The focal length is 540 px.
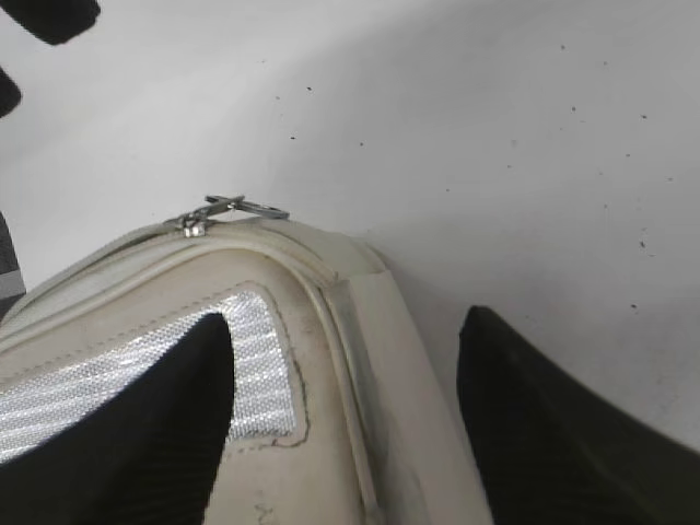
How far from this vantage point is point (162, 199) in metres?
0.309

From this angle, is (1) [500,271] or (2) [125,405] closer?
(2) [125,405]

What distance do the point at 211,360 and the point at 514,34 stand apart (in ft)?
0.750

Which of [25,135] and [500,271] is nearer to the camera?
[500,271]

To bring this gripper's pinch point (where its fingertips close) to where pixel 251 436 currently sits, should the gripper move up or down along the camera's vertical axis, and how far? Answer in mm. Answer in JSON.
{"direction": "down", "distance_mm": 28}

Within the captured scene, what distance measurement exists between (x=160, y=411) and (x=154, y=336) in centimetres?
8.0

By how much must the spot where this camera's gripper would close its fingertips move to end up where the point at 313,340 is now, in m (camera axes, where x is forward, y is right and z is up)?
(0.022, -0.009, -0.001)

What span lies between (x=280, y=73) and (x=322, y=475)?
0.717 ft

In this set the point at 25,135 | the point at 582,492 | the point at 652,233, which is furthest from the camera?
the point at 25,135

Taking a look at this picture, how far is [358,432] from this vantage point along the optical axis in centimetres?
14.1

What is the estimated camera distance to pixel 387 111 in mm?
277

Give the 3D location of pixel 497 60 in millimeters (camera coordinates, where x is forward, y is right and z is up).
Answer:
(264, 71, 89)

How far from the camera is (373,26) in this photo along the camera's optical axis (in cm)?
28.1

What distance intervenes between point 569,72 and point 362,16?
4.25 inches

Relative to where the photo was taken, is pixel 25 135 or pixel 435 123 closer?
pixel 435 123

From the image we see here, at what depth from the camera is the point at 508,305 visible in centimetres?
25.7

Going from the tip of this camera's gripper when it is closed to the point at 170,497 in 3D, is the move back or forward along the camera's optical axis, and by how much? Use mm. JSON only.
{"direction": "back", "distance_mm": 38}

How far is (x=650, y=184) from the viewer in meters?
0.244

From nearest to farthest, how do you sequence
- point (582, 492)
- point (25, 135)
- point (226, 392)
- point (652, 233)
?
point (582, 492), point (226, 392), point (652, 233), point (25, 135)

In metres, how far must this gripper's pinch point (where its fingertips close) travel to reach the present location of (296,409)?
0.032

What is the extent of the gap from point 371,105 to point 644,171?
0.133 meters

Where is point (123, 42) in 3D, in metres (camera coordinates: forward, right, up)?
(0.320, -0.135, 0.119)

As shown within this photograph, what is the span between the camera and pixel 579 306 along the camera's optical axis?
24.8 cm

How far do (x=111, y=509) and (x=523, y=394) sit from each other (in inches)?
2.32

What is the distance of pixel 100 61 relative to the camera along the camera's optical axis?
12.73 inches

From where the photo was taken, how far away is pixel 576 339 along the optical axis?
248mm

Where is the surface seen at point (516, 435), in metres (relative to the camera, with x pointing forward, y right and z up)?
(0.087, 0.026, -0.031)
